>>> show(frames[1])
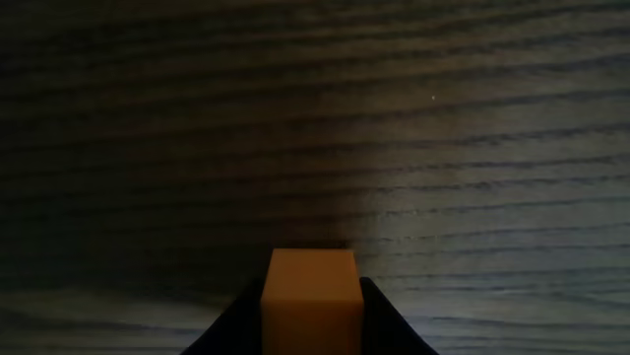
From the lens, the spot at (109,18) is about 3.3 inches away.
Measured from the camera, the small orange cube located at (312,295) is 3.1 inches away.
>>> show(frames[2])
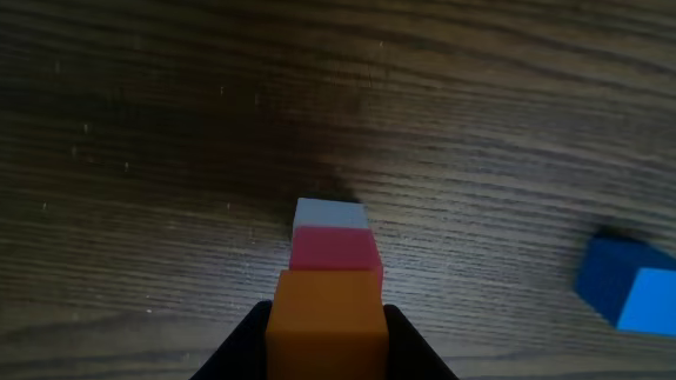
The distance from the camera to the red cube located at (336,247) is 4.5 inches.
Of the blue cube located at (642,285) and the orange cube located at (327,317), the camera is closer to the orange cube.
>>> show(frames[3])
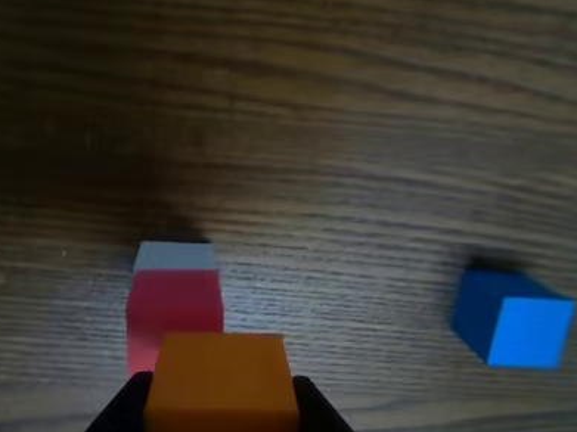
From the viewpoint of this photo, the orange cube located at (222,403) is 3.2 inches away.
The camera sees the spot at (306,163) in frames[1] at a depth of 3.8 inches.
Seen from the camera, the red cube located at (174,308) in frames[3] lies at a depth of 4.8 inches.
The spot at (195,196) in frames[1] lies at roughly 3.9 inches from the camera.
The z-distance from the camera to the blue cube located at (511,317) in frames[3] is 6.8 inches.
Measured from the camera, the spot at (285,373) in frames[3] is 3.6 inches away.
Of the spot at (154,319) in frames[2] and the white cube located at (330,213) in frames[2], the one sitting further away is the spot at (154,319) in frames[2].
